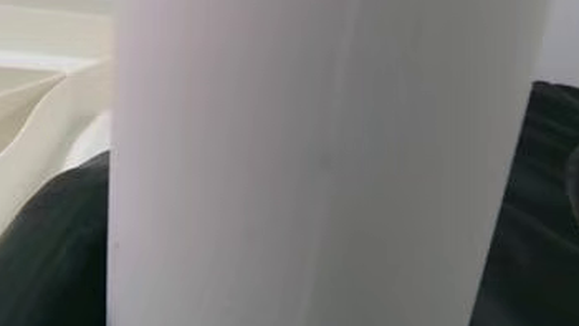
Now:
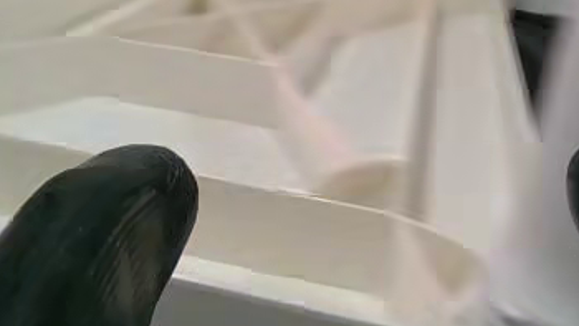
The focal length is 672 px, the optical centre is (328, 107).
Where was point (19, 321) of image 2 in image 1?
on the gripper
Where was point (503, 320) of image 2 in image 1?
out of view
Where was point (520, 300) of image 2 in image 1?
out of view
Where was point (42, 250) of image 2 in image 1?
on the gripper
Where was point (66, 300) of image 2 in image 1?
on the gripper
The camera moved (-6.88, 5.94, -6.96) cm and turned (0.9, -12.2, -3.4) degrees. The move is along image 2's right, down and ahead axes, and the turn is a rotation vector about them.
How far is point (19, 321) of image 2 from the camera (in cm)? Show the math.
Same point in image 1: it moves with the camera, so can't triangulate
Depth ≈ 5.8 cm
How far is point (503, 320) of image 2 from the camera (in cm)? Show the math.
Same point in image 1: out of view, so can't triangulate
Depth ≈ 15.2 cm
